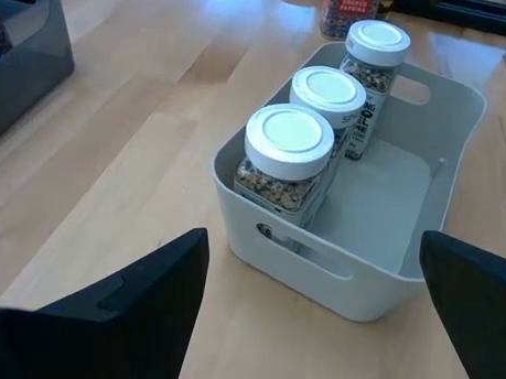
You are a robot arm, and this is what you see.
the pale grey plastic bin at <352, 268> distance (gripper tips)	8.3 centimetres.
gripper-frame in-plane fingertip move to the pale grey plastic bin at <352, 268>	Right 3.0 centimetres, down 4.8 centimetres.
